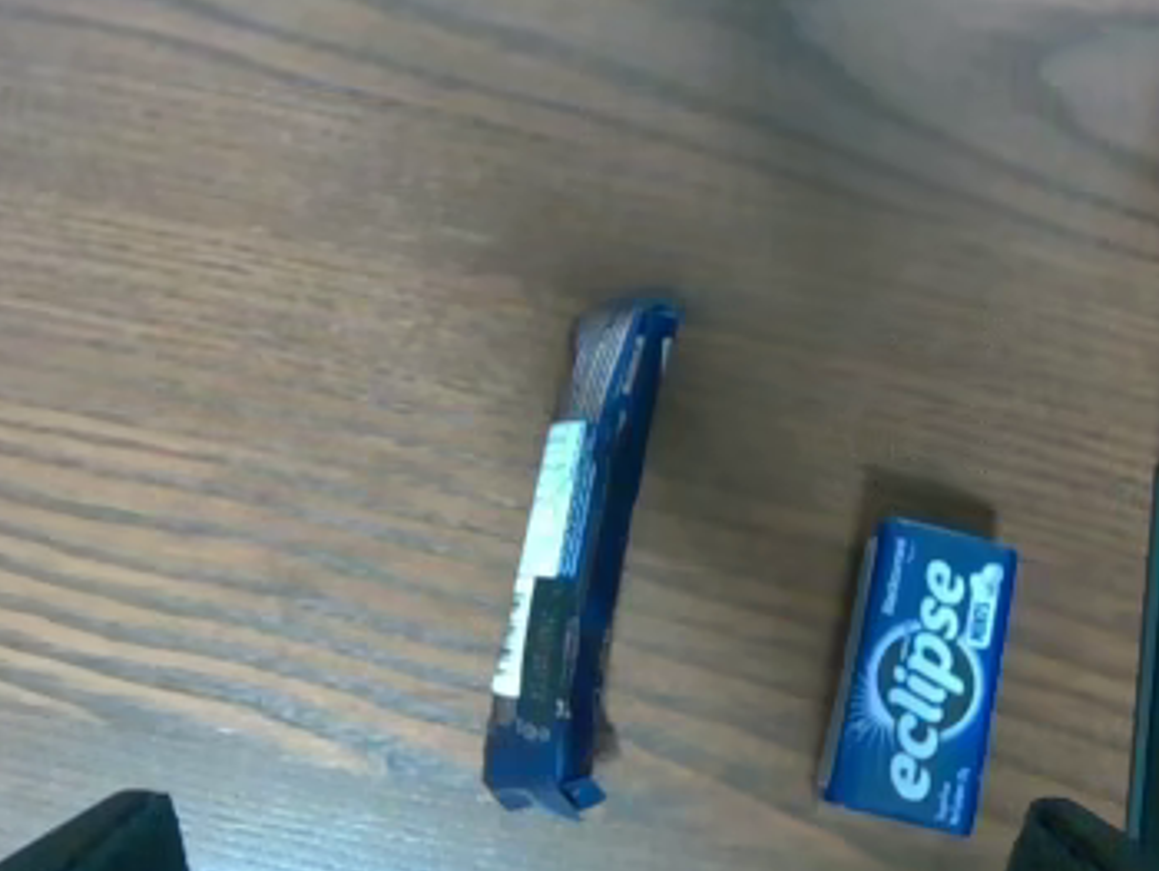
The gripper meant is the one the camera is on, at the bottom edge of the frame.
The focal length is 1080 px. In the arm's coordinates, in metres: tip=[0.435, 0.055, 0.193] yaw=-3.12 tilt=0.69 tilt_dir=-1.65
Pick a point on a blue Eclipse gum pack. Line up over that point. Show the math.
Blue Eclipse gum pack: pixel (905, 750)
Where the gripper would land: (518, 771)
Error right in the picture ≈ 0.098 m
Error up in the picture ≈ 0.006 m
Picture right, in the arm's axes = (cos(yaw), sin(yaw)) = (cos(-3.12), sin(-3.12)) = (-1.000, -0.022)
Picture up, in the arm's axes = (-sin(yaw), cos(yaw)) = (0.022, -1.000)
Move = error right · picture right + error up · picture up = 0.098 · (-1.000, -0.022) + 0.006 · (0.022, -1.000) = (-0.098, -0.008) m
Target = tip + move = (0.435, 0.055) + (-0.098, -0.008) = (0.337, 0.047) m
Length of the move = √((-0.098)² + (-0.008)²) = 0.098 m
Already lined up (within 0.02 m)? 0.098 ≥ 0.02, so no
